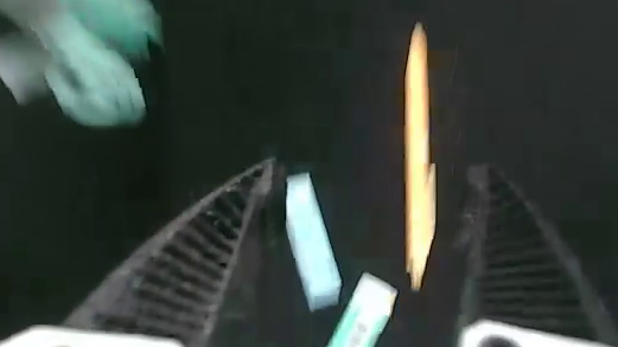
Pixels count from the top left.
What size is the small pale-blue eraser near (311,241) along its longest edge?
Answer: 7.1 cm, roughly.
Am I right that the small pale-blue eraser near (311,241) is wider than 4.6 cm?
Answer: no
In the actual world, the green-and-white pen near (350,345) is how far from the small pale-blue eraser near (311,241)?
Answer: They're about 5.6 cm apart.
